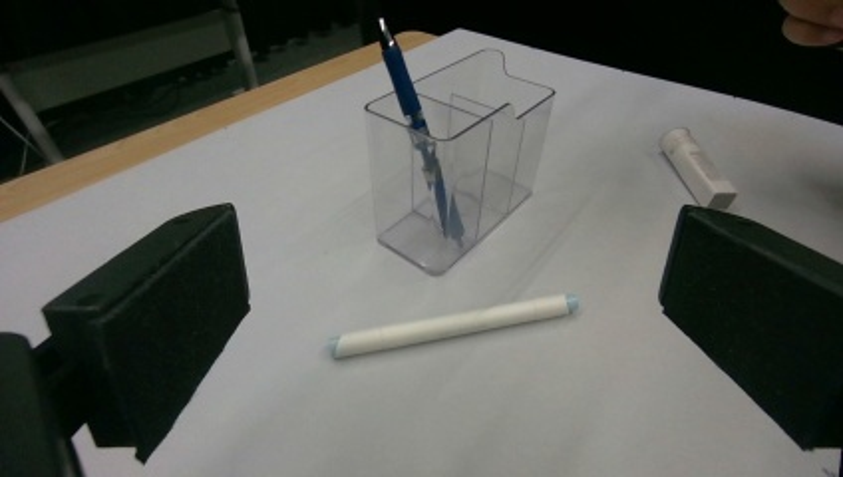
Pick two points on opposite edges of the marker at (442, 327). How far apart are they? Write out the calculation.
Physical size ≈ 14.5 cm
Opposite edges: (331, 348), (578, 302)
Size in pixels = √((578 - 331)² + (348 - 302)²) = 251 px
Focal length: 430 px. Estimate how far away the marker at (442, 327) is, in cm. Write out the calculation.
Distance from the camera = focal length · physical size / size in pixels = 430 · 14.5 / 251 = 24.8 cm
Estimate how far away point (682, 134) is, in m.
0.370
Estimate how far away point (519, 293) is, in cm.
27.3
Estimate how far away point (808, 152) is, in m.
0.394
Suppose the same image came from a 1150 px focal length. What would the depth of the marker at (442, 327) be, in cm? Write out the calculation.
Distance from the camera = focal length · physical size / size in pixels = 1150 · 14.5 / 251 = 66.4 cm
